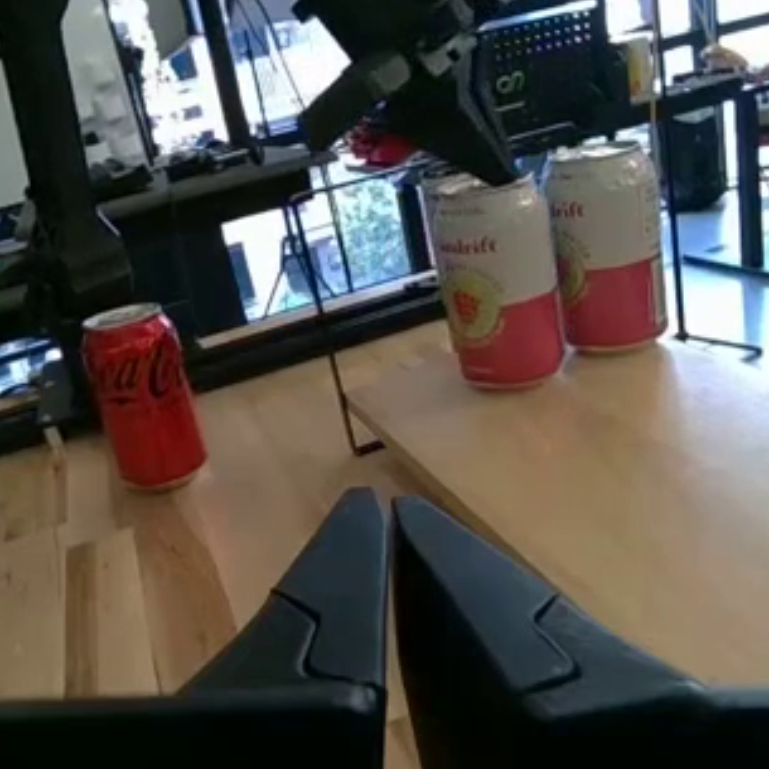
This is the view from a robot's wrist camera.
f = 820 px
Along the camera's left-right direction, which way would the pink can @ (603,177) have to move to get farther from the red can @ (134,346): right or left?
right
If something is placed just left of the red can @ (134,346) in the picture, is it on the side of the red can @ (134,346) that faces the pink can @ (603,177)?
no
